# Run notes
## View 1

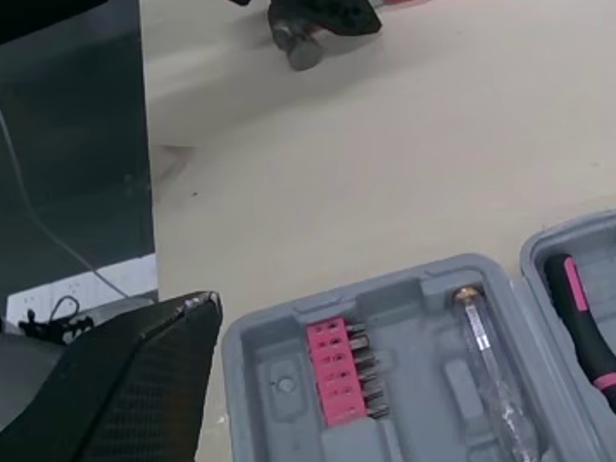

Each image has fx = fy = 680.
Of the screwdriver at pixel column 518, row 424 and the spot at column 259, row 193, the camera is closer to the screwdriver at pixel column 518, row 424.
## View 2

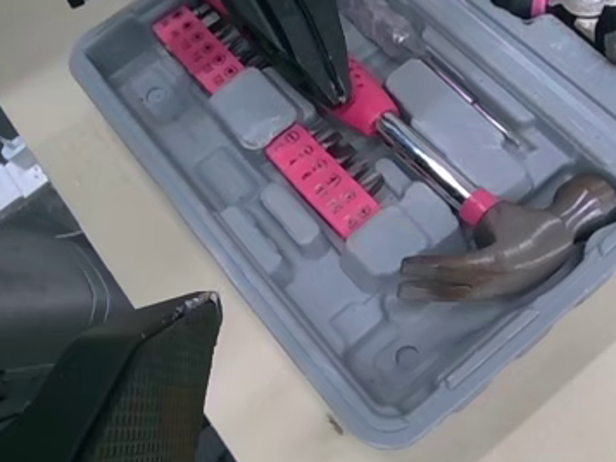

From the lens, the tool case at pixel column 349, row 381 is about 20.5 cm away.
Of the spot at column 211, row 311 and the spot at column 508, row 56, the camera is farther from the spot at column 508, row 56.
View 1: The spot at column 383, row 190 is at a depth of 34.4 cm.
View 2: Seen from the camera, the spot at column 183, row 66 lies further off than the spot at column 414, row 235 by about 5.5 cm.
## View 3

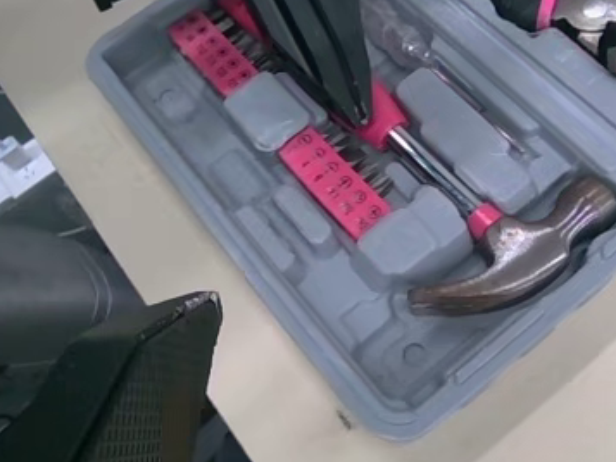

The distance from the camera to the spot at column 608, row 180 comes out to 21.9 cm.
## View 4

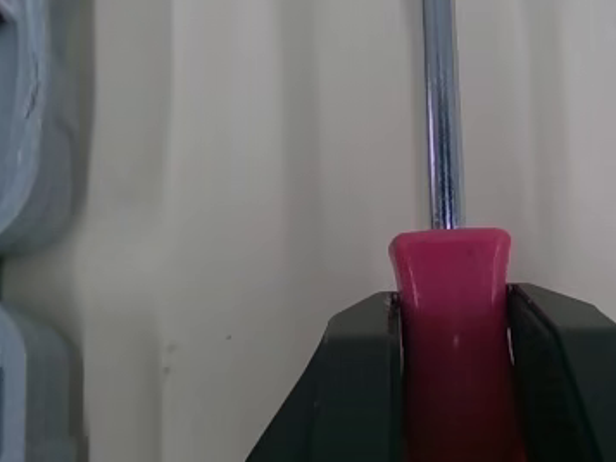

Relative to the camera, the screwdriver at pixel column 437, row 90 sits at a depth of 12.1 cm.
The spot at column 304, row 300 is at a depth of 13.4 cm.
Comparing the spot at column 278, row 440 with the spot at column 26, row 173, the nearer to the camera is the spot at column 278, row 440.
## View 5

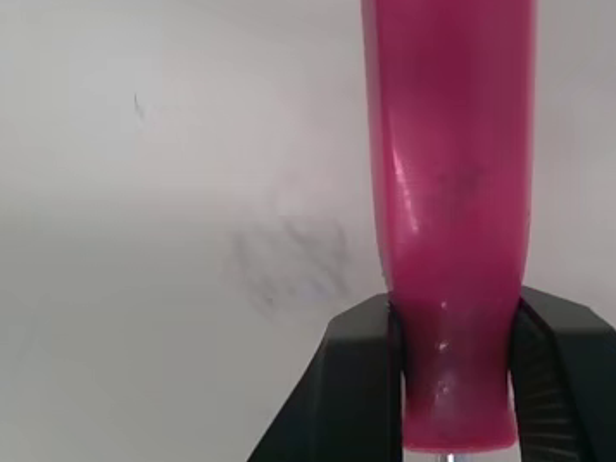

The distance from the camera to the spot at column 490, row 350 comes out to 8.7 cm.
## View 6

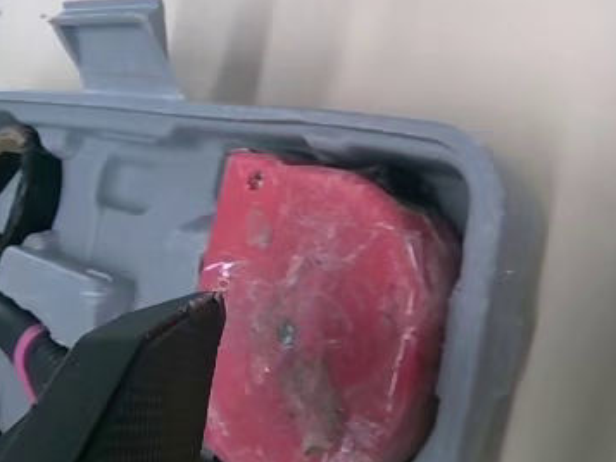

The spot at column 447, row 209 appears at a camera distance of 10.9 cm.
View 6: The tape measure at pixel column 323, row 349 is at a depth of 11.2 cm.
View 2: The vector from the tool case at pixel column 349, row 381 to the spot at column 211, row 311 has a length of 11.1 cm.
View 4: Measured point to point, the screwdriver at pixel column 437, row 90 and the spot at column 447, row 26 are 1.3 cm apart.
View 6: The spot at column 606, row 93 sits 10.3 cm from the camera.
